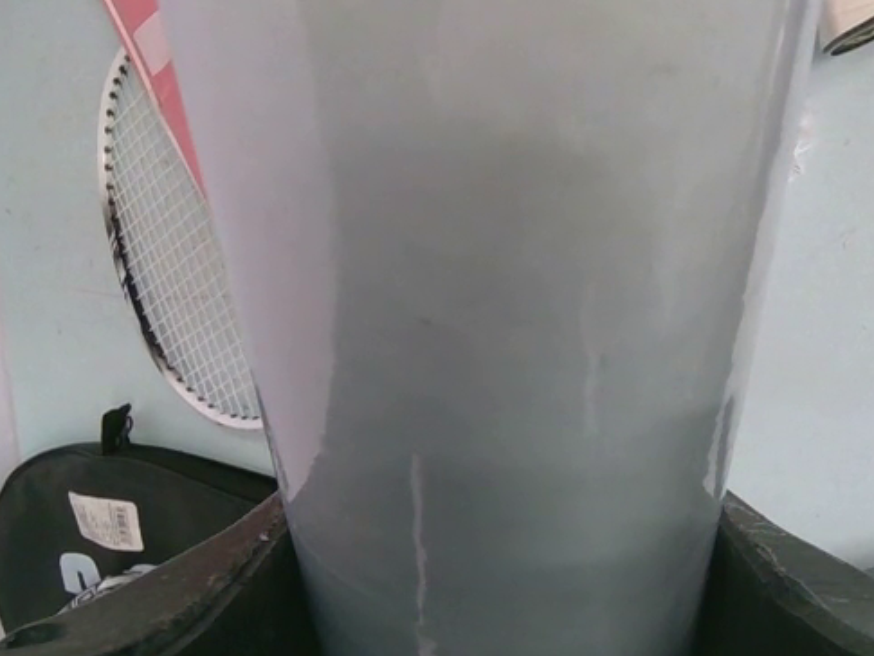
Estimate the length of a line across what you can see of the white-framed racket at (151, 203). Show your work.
Actual span ≈ 21.9 cm
Opposite edges: (112, 64), (213, 418)
Span in pixels = √((213 - 112)² + (418 - 64)²) = 368 px
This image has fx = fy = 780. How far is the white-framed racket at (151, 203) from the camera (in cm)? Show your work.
Distance from the camera = focal length · actual span / span in pixels = 780 · 21.9 / 368 = 46.4 cm
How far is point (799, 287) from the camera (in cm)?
30.1
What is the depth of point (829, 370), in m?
0.30
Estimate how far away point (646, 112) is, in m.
0.06
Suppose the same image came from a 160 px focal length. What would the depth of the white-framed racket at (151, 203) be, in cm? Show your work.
Distance from the camera = focal length · actual span / span in pixels = 160 · 21.9 / 368 = 9.5 cm
